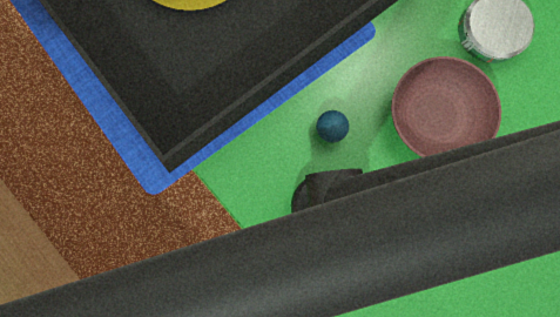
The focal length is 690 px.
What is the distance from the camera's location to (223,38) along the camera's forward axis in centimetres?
86.4

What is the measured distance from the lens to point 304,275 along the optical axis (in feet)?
0.952

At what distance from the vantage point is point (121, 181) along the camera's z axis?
1.703 m

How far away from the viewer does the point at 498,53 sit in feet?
2.828

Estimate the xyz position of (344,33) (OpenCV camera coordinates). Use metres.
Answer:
(0.075, -0.148, 0.817)

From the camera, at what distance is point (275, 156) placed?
85.6 centimetres

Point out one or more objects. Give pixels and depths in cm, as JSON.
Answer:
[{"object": "bowl", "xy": [445, 106], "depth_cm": 88.0}, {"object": "ball", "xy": [332, 126], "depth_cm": 82.7}, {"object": "can", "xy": [496, 27], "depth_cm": 86.5}]

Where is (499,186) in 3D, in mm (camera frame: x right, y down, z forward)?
(88, 11, 290)

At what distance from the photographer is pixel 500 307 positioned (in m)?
0.861

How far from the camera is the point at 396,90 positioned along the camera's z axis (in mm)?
836

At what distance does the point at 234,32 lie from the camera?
0.866 metres
